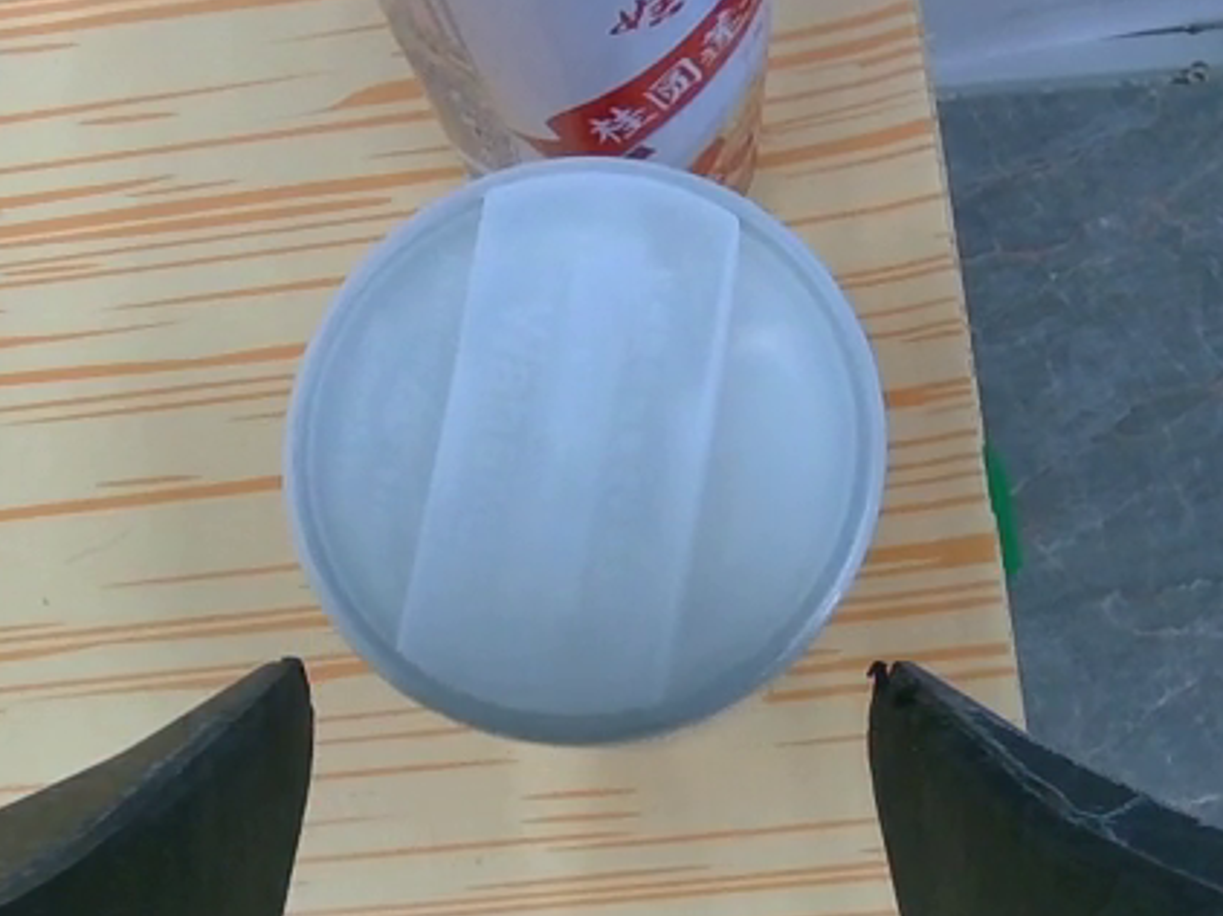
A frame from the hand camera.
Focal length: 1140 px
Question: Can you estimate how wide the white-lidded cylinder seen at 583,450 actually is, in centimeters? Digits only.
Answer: 6.7

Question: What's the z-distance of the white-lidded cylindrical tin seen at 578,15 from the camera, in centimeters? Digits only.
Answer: 14.9

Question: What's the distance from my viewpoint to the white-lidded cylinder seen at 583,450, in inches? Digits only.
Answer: 4.8

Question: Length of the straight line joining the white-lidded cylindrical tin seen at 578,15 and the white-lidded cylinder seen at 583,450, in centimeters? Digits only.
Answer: 6.7

